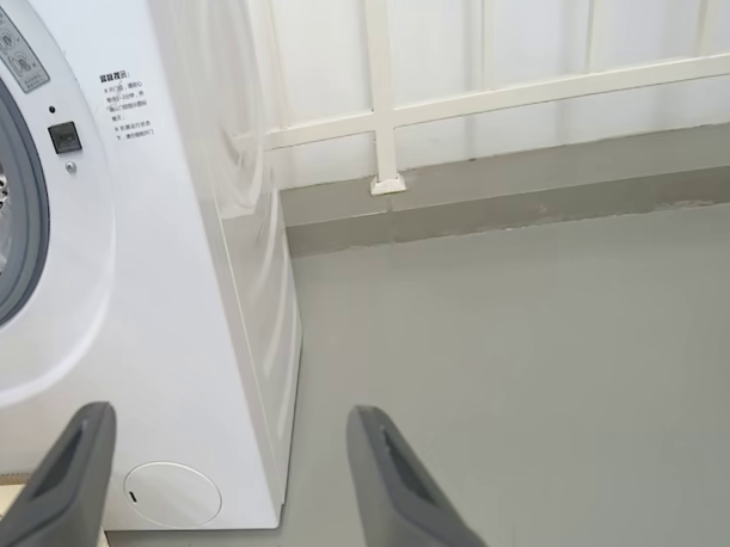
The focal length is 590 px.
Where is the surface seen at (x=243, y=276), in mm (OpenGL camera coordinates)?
(-112, -2, -541)

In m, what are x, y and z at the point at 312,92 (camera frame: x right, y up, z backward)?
(-0.105, 0.353, -1.183)

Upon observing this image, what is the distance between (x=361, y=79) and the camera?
118.3cm

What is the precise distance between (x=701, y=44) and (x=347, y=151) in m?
0.648

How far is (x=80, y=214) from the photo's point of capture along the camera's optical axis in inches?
17.26

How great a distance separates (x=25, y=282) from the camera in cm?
46.1

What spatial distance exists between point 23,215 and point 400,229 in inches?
33.32

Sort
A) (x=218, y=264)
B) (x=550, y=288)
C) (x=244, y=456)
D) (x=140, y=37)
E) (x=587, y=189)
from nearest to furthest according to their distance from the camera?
1. (x=140, y=37)
2. (x=218, y=264)
3. (x=244, y=456)
4. (x=550, y=288)
5. (x=587, y=189)

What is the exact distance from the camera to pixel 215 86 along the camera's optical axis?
511mm

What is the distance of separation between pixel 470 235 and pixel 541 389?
492mm

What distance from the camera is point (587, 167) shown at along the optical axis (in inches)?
50.00

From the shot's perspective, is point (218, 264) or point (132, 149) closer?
point (132, 149)

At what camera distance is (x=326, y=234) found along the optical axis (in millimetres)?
1189

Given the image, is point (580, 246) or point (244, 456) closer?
point (244, 456)

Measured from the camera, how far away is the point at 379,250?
124.0cm

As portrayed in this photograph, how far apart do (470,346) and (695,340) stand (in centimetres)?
27.1

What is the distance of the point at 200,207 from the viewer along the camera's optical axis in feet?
1.398

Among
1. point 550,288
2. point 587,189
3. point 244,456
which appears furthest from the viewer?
point 587,189

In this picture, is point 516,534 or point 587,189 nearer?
point 516,534

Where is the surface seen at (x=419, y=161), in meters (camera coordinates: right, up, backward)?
(0.110, 0.238, -1.353)

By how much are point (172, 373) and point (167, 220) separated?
0.476ft

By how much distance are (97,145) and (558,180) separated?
992 mm

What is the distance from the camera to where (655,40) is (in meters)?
1.244
